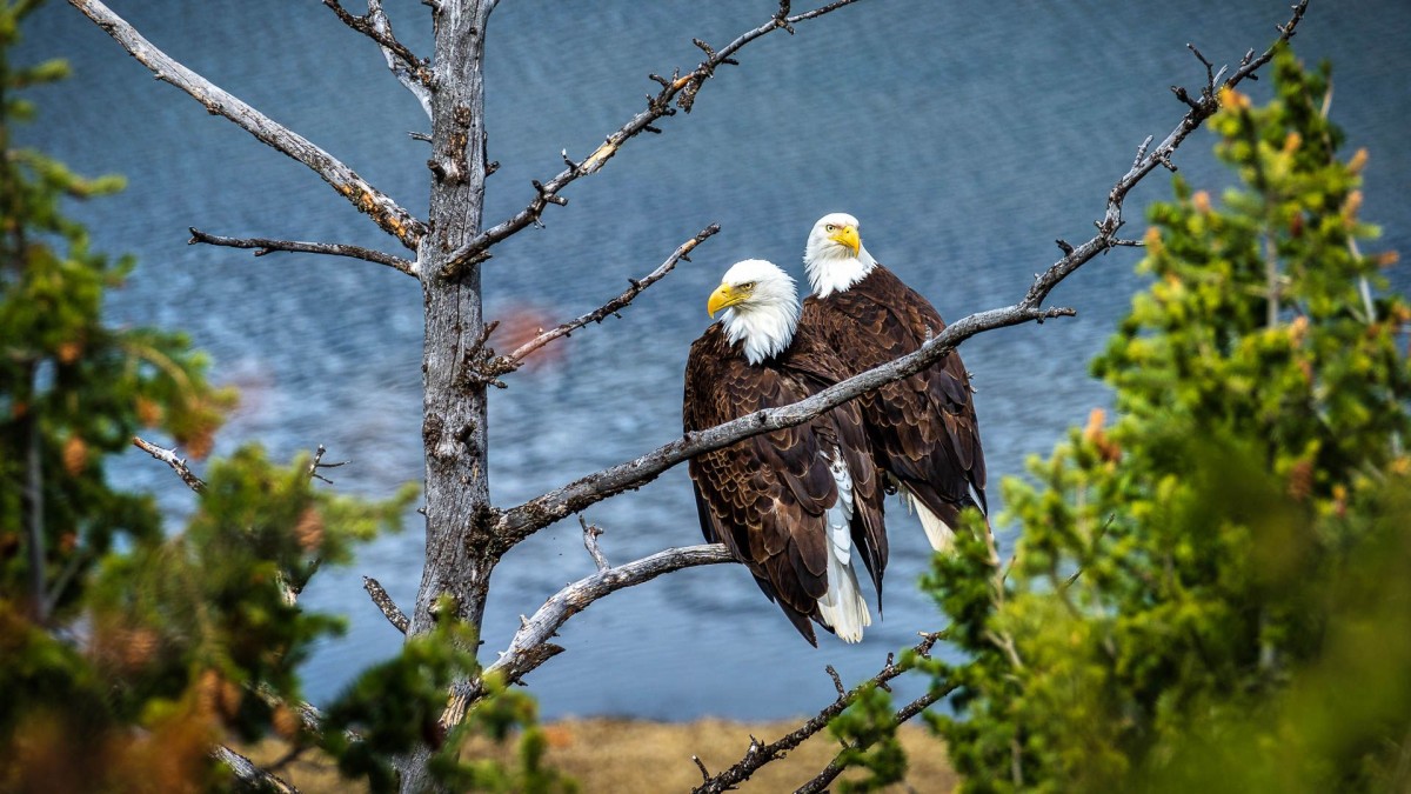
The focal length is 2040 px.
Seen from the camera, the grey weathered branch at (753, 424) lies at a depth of 3.97 m.
